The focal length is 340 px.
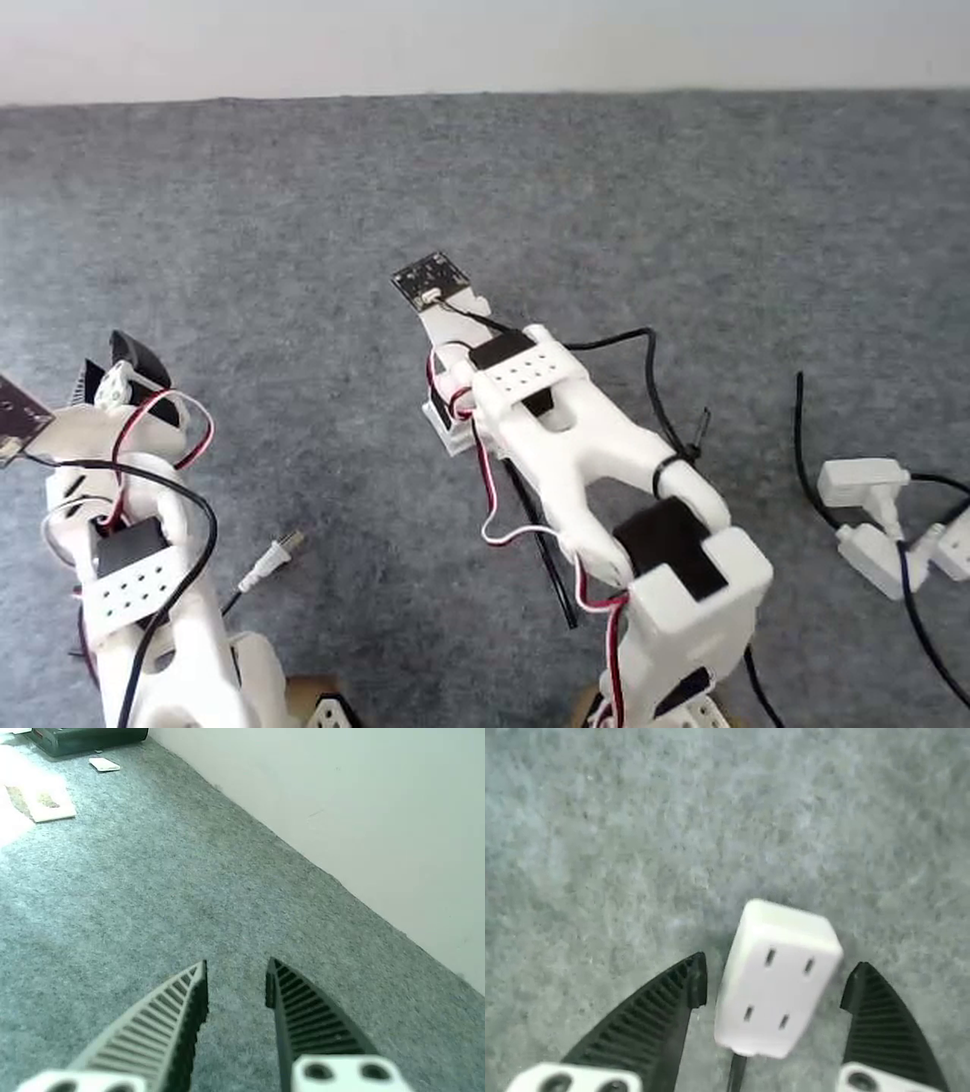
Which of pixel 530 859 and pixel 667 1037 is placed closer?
pixel 667 1037

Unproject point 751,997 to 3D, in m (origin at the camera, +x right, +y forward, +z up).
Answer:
(0.005, 0.108, -0.027)

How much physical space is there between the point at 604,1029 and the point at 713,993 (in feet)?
0.17

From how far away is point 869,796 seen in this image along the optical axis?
11.5 cm

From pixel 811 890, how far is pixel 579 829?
0.271 feet

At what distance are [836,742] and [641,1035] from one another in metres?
0.11

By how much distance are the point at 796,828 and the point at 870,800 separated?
26 millimetres

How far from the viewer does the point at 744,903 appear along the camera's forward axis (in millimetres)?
122

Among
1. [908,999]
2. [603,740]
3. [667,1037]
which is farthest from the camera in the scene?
[908,999]

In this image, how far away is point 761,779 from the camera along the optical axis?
0.371ft

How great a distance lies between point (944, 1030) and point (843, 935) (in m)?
0.06

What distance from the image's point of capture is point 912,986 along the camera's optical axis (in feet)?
0.43

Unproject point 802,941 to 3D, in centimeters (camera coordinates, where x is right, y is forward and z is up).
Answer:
(2.0, 10.1, -0.9)

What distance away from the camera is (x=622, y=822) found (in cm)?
11.6

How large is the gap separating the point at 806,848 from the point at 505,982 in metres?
0.12

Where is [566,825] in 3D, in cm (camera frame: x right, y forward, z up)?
(-5.7, 11.6, 2.9)

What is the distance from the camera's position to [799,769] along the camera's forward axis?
113 mm

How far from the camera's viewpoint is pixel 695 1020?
0.436 feet

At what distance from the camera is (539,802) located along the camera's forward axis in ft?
0.37

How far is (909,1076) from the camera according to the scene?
77 mm

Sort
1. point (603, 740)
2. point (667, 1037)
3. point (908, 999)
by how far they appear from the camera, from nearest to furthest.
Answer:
point (667, 1037) < point (603, 740) < point (908, 999)

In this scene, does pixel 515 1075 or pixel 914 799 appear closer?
pixel 914 799

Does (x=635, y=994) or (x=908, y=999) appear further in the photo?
(x=908, y=999)
